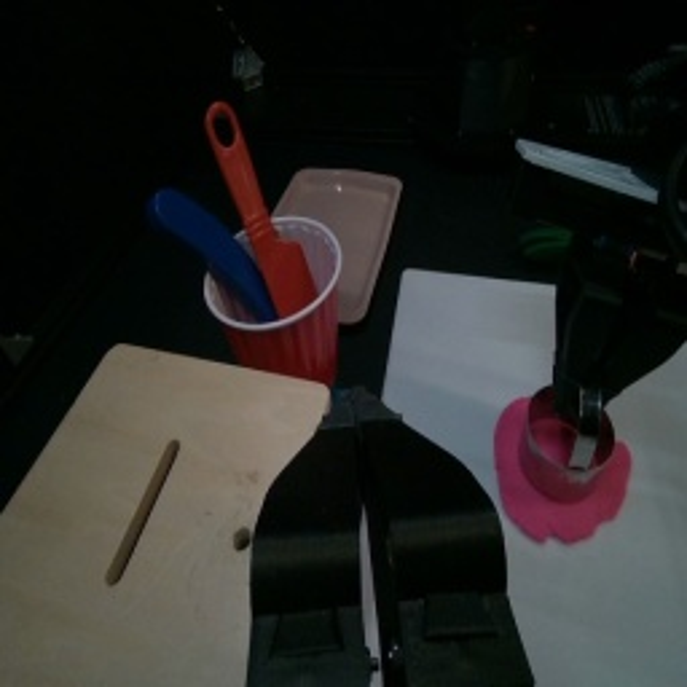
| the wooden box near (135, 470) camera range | 21.6 centimetres |
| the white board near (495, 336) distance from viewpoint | 39.4 centimetres |
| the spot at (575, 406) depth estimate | 25.6 centimetres |
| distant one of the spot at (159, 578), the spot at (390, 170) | the spot at (390, 170) |
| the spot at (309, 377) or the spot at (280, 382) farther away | the spot at (309, 377) |
